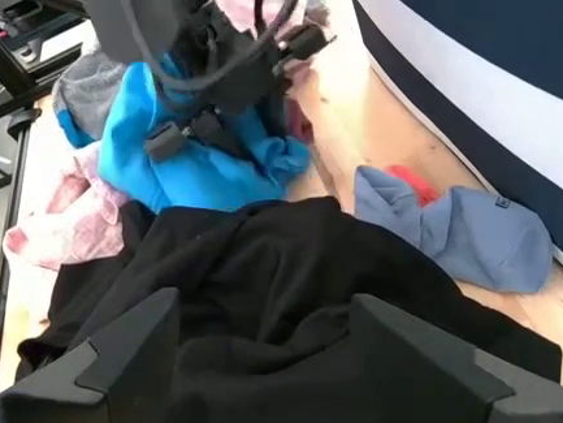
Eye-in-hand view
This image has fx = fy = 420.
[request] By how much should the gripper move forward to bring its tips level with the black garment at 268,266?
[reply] About 142 millimeters
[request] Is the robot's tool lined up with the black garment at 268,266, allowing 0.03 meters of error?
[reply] No
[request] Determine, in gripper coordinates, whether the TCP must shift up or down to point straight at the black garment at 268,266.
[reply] Down
